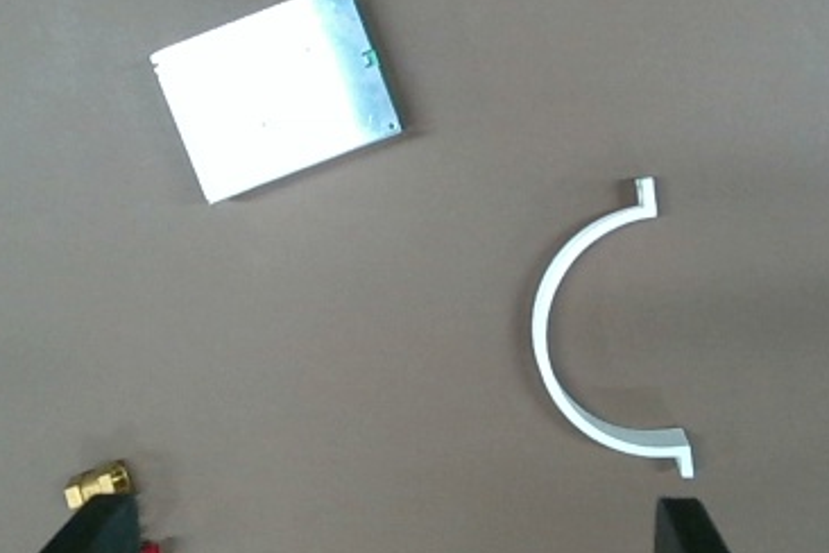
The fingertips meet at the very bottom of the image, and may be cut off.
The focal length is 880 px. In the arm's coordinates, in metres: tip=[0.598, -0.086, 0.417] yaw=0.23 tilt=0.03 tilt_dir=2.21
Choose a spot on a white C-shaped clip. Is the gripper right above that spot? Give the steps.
White C-shaped clip: pixel (642, 443)
Going straight down, the gripper lands at: (443, 266)
Gap right in the picture ~ 0.129 m
Gap up in the picture ~ -0.119 m
Picture right, in the arm's axes = (cos(yaw), sin(yaw)) = (cos(0.23), sin(0.23)) = (0.974, 0.228)
Picture up, in the arm's axes = (-sin(yaw), cos(yaw)) = (-0.228, 0.974)
Move = gap right * picture right + gap up * picture up = 0.129 * (0.974, 0.228) + (-0.119) * (-0.228, 0.974) = (0.153, -0.086) m
Target = tip + move = (0.598, -0.086) + (0.153, -0.086) = (0.751, -0.172) m
Distance to move = sqrt(0.153**2 + (-0.086)**2) = 0.176 m
Lined up (within 0.02 m)? 0.176 >= 0.02, so no
